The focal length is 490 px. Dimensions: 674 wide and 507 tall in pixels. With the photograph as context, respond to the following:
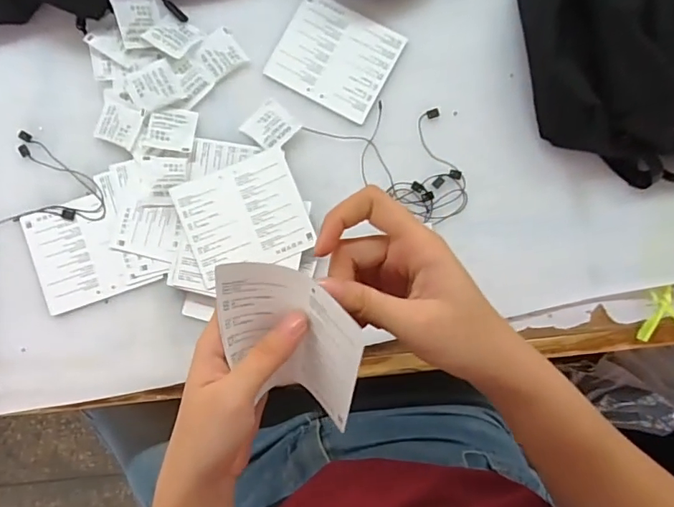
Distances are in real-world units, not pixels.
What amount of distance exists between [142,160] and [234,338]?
22.4 cm

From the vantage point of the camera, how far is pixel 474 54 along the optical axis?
0.472 metres

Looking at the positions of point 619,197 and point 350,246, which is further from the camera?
point 619,197

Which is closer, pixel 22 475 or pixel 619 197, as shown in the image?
pixel 619 197

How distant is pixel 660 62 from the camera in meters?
0.401

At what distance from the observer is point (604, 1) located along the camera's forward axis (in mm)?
419

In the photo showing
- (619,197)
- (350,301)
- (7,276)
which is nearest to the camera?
(350,301)

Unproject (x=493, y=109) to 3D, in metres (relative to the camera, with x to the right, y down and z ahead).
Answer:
(0.136, -0.123, 0.457)

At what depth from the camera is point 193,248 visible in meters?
0.402

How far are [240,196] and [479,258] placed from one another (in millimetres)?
213

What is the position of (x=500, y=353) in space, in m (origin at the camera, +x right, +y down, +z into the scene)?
(0.087, 0.055, 0.263)

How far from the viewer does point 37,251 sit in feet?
1.337

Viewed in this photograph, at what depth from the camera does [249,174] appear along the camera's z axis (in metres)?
0.416

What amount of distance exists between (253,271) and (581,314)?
1.029 ft

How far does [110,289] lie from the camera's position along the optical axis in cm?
40.6

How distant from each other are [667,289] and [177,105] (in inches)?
17.87

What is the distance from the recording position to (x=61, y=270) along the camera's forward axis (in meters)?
0.406

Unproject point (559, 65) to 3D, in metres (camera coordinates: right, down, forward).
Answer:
(0.174, -0.144, 0.417)

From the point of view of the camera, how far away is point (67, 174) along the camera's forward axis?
1.387 ft

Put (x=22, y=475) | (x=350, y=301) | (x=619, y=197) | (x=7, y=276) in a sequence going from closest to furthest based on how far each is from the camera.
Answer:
(x=350, y=301) → (x=7, y=276) → (x=619, y=197) → (x=22, y=475)

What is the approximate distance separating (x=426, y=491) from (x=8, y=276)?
381 millimetres

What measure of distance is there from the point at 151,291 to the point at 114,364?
70mm
